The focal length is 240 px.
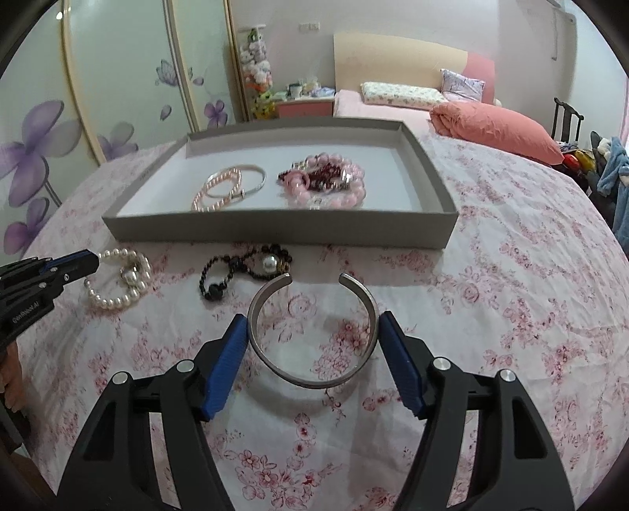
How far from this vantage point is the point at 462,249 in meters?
0.166

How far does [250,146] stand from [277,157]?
64mm

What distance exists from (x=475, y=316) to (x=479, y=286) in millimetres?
25

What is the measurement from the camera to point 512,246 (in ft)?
0.536

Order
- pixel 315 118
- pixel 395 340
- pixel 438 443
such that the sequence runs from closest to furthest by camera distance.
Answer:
pixel 438 443
pixel 395 340
pixel 315 118

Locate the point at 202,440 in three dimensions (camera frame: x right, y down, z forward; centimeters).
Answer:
(-3.0, 5.0, 4.6)

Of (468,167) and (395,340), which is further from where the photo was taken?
(468,167)

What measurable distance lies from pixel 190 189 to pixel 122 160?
15.22 inches

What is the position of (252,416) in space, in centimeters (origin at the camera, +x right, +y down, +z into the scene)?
(-3.1, 8.3, 10.2)

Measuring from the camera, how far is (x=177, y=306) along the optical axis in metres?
0.149

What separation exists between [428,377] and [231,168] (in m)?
0.280

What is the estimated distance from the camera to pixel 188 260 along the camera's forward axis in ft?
0.583

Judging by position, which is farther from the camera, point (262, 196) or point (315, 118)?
point (315, 118)

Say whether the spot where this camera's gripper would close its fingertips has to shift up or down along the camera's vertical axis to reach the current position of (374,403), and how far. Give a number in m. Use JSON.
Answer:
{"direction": "down", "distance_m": 0.039}

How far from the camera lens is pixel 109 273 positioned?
174 mm

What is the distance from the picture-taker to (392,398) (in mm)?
104

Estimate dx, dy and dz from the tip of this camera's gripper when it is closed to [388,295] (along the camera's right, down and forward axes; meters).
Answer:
(0.045, -0.012, 0.017)

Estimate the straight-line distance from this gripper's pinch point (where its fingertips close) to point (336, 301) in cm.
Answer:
2.3

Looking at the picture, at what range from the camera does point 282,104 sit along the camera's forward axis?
1.659 m

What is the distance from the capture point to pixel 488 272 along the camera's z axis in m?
0.149

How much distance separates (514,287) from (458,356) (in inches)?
3.16

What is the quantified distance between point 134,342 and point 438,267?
224 mm

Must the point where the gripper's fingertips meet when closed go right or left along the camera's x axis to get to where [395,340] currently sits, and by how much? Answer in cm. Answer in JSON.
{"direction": "right", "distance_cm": 3.3}

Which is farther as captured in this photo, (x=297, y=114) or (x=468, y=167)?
(x=297, y=114)

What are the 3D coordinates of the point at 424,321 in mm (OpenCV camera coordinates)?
(66, 40, 131)

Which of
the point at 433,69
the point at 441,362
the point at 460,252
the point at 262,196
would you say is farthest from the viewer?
the point at 433,69

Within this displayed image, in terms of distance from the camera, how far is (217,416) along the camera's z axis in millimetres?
101
